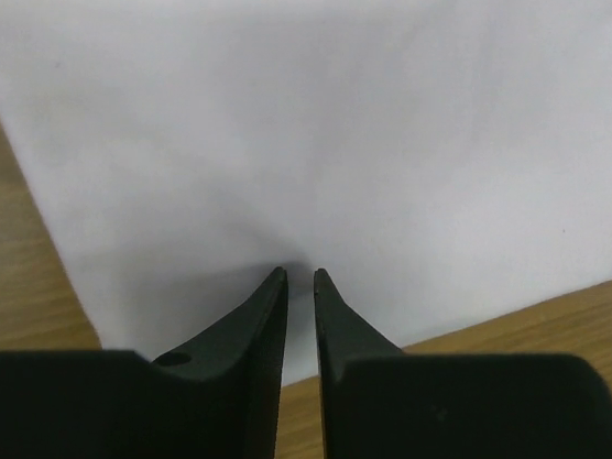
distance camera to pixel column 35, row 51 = 0.112 m
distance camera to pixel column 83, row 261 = 0.132 m
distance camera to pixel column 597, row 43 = 0.174 m
